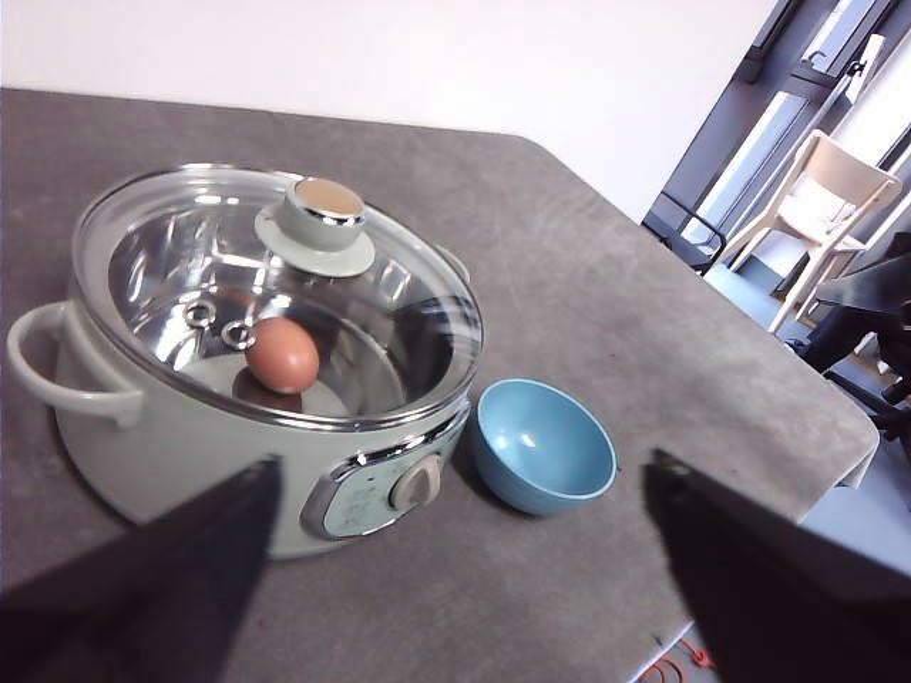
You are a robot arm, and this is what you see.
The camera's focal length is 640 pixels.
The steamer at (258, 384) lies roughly 338mm from the fingertips.
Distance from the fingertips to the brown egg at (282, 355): 314mm.
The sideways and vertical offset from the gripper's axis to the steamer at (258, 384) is 141mm to the left and 109mm down.
